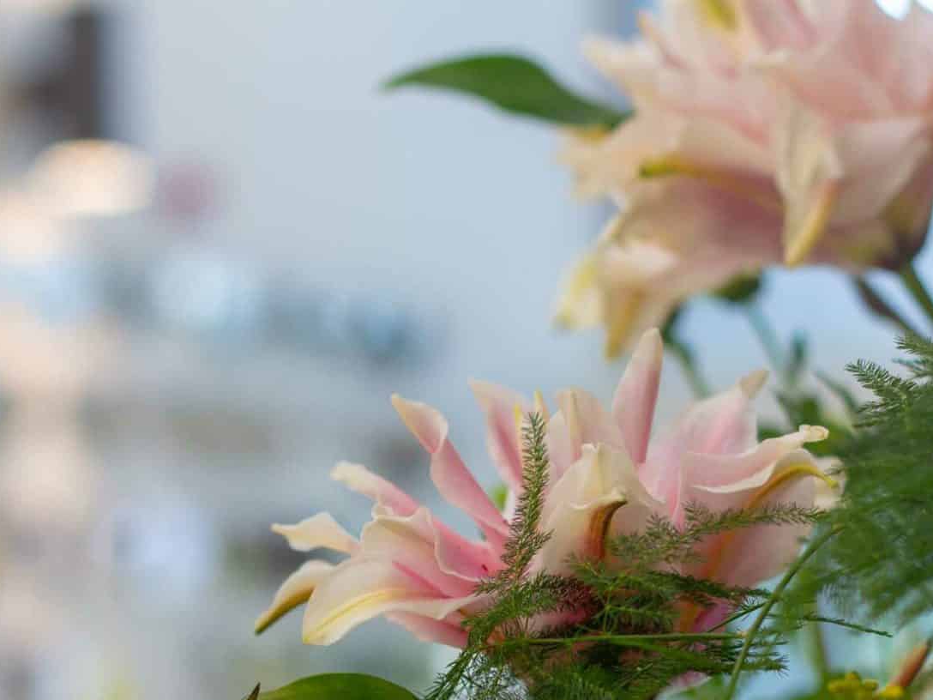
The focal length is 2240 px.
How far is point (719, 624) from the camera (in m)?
0.596
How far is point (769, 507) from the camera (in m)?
0.592
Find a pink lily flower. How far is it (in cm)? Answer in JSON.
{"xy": [577, 501], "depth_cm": 57.7}
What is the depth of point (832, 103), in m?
0.803
